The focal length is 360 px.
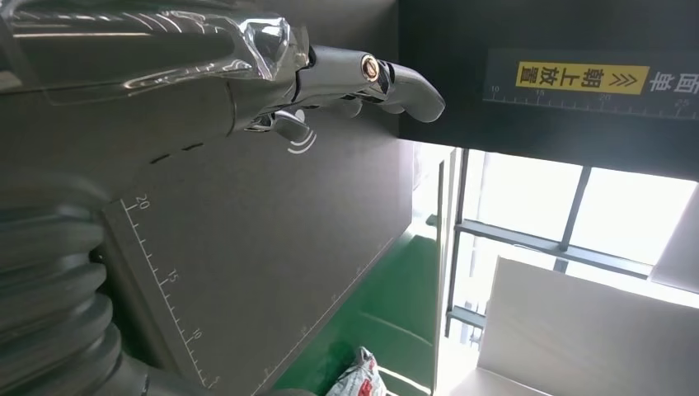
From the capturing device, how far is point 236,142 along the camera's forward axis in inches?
7.80
